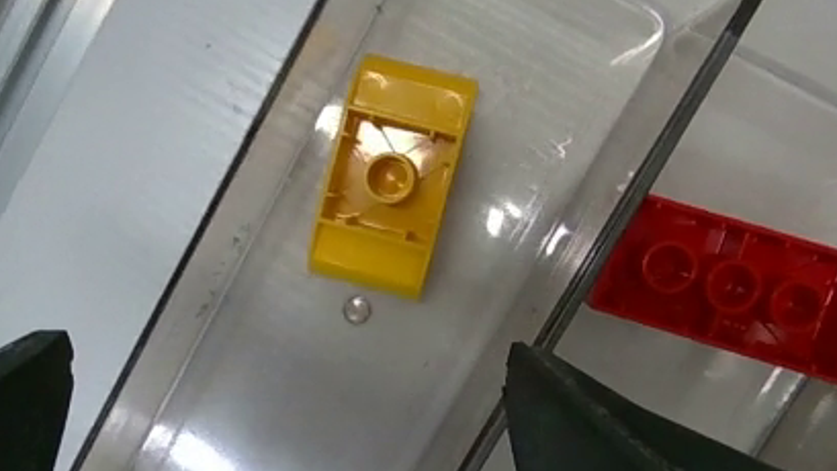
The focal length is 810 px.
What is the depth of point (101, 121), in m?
0.242
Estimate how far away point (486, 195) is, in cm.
22.7
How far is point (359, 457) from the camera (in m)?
0.238
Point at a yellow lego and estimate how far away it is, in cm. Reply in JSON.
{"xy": [404, 123], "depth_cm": 20.6}
